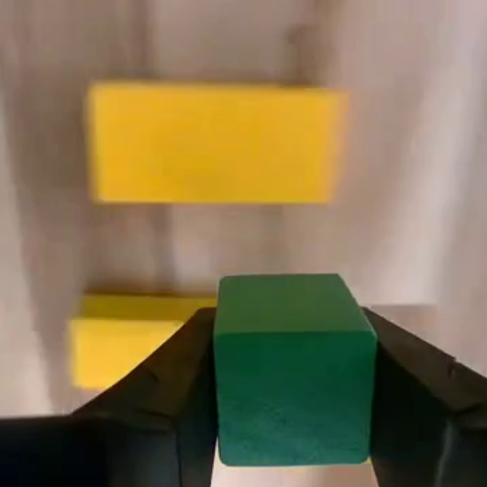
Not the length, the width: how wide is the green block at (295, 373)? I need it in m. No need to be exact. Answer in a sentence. Width-wise, the green block at (295, 373) comes in at 0.03 m.
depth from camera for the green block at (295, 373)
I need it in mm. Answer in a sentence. In camera coordinates, the green block at (295, 373) has a depth of 81 mm.
